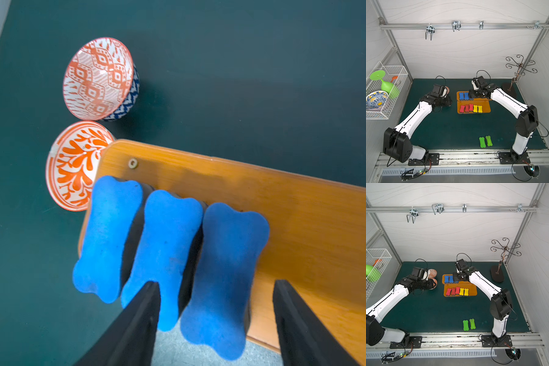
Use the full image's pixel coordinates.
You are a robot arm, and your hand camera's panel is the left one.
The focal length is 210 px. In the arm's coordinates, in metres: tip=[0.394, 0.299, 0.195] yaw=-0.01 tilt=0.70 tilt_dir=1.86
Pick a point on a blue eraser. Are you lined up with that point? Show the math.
Blue eraser: at (225, 269)
Going straight down, the gripper lands at: (221, 293)
Error right in the picture ≈ 0.003 m
Error up in the picture ≈ 0.011 m
Picture right, in the arm's axes = (cos(yaw), sin(yaw)) = (cos(-0.01), sin(-0.01)) = (1.000, -0.010)
Picture up, in the arm's axes = (-sin(yaw), cos(yaw)) = (0.010, 1.000)
Move = error right × picture right + error up × picture up = 0.003 × (1.000, -0.010) + 0.011 × (0.010, 1.000) = (0.003, 0.011) m
New position = tip + move = (0.394, 0.299) + (0.003, 0.011) = (0.397, 0.310) m
Length of the move = √(0.003² + 0.011²) = 0.011 m
Lined up (within 0.02 m)? 0.011 < 0.02, so yes
